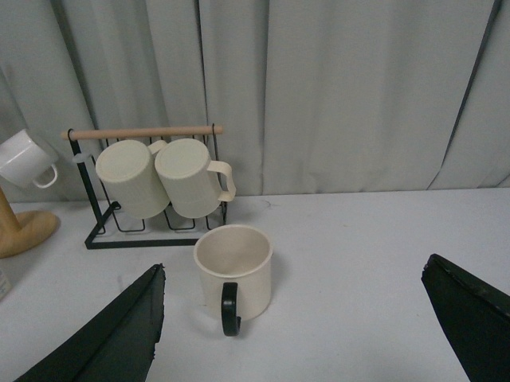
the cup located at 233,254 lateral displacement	4.0 cm left.
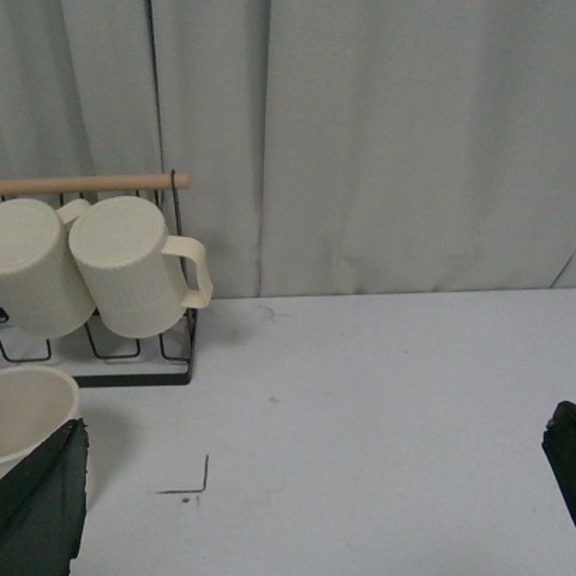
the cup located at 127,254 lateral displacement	9.9 cm left.
